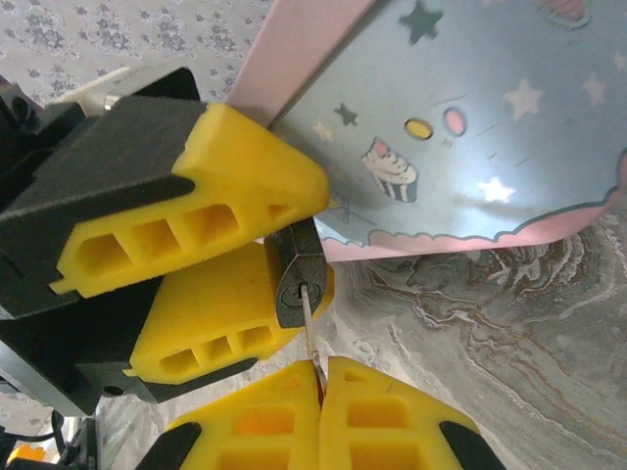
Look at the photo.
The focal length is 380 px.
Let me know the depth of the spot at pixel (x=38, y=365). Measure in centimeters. 9.9 centimeters
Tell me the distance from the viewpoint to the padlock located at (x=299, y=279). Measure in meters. 0.098 meters
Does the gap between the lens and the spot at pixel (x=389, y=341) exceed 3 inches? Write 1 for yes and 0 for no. 1
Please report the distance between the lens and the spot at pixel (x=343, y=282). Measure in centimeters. 22.8 centimeters
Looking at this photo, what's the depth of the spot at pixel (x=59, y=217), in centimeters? 7.0 centimeters
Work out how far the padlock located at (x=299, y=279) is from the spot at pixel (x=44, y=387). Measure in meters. 0.076 meters
